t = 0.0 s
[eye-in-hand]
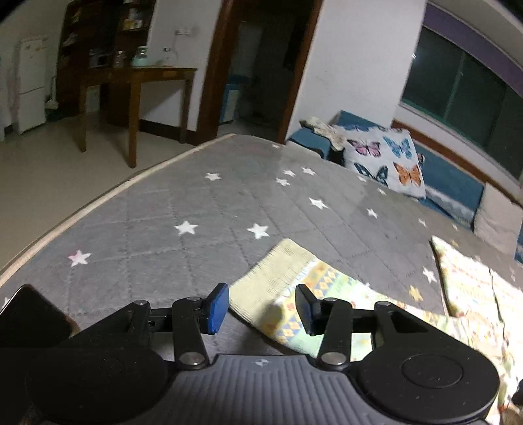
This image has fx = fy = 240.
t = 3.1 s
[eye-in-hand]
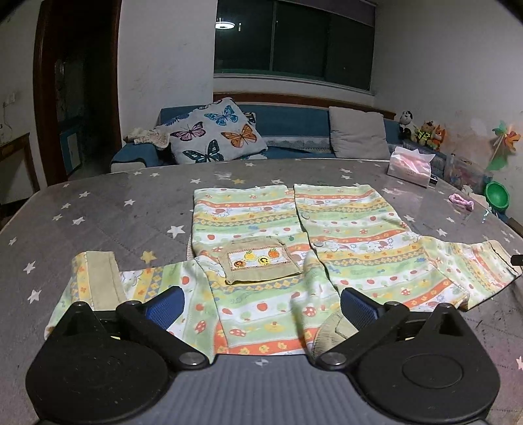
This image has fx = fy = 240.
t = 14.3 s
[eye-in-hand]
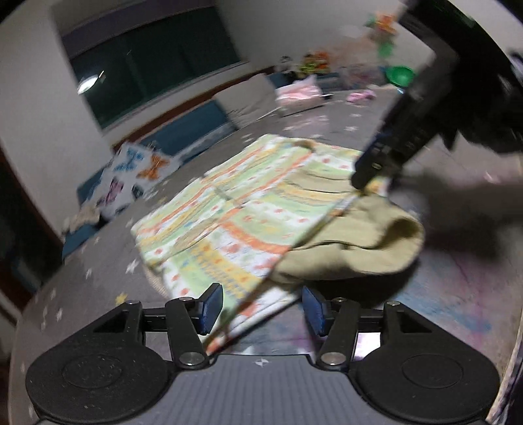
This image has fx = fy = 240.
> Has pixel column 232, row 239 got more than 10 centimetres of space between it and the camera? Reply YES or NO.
YES
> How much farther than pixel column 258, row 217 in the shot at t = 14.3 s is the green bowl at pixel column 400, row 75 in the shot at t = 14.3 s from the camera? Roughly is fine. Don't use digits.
one hundred twenty centimetres
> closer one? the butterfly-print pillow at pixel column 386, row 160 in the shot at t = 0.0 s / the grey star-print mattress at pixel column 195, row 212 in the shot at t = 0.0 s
the grey star-print mattress
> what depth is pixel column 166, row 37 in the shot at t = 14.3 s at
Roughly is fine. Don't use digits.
two hundred three centimetres
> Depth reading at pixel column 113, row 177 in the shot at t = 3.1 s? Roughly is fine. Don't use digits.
forty-eight centimetres
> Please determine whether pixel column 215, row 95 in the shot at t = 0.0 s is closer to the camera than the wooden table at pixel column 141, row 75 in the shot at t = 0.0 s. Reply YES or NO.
NO
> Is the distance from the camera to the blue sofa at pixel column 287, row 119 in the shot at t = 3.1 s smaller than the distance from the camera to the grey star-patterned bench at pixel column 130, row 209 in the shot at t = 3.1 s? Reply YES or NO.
NO
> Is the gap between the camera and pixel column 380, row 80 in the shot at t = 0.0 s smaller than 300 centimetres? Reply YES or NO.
YES
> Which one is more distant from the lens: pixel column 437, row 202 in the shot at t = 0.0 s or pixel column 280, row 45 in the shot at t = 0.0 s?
pixel column 280, row 45 in the shot at t = 0.0 s
